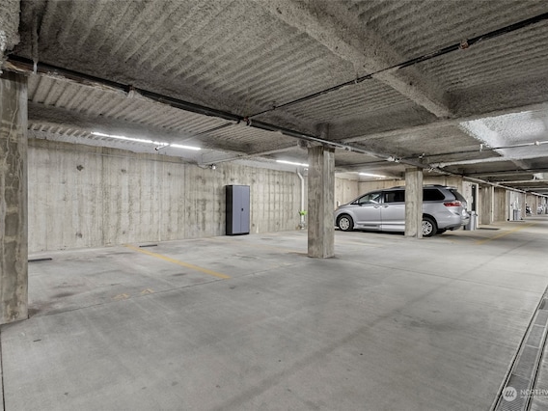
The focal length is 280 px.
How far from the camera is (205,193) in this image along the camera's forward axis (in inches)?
357

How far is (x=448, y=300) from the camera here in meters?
3.26

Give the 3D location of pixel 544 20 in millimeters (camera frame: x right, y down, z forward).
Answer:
(2040, -1395, 2208)

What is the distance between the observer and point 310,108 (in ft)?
15.3

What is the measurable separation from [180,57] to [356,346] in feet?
10.4

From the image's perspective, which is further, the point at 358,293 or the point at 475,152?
the point at 475,152

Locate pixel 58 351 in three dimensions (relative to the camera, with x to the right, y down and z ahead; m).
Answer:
(-1.58, 1.07, 2.03)

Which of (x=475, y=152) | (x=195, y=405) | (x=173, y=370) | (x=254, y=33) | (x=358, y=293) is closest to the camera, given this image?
(x=195, y=405)

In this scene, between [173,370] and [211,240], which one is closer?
[173,370]

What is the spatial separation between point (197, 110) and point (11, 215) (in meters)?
2.30

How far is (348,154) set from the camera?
341 inches

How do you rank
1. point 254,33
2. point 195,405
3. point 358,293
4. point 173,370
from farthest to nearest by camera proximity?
point 358,293 → point 254,33 → point 173,370 → point 195,405

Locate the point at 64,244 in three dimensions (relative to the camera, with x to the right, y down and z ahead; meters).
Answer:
(-4.76, 0.89, 6.29)

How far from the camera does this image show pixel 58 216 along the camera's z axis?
6225 millimetres

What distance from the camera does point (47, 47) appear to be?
2673mm

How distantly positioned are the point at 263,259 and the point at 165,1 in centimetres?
432

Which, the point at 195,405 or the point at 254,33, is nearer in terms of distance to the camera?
the point at 195,405

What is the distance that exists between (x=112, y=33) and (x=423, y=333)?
379 cm

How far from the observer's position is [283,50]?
2842mm

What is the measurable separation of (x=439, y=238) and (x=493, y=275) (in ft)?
16.4

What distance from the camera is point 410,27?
2458mm

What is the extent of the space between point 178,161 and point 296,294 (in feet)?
20.8

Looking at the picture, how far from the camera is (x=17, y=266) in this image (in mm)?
2578
